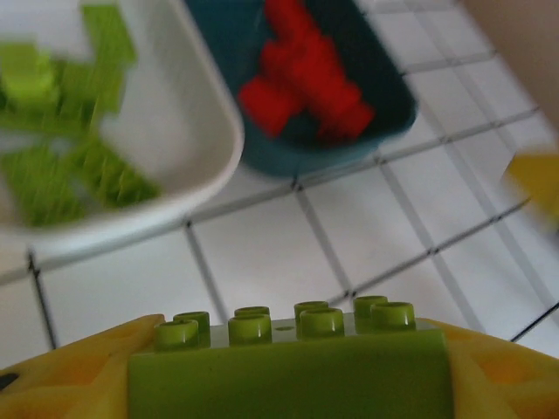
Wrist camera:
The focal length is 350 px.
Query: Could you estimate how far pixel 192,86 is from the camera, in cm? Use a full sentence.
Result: The distance between the lens and pixel 192,86 is 26.7 cm.
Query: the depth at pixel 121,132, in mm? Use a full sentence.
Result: From where the picture was taken, pixel 121,132 is about 267 mm away.
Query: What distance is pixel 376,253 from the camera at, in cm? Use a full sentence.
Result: Along the camera's viewing axis, pixel 376,253 is 29.9 cm out.
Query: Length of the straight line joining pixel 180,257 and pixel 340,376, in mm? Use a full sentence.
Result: The vector from pixel 180,257 to pixel 340,376 has a length of 198 mm.
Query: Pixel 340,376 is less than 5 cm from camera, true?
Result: no
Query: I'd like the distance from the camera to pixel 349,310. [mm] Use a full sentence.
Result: From where the picture was taken, pixel 349,310 is about 271 mm away.
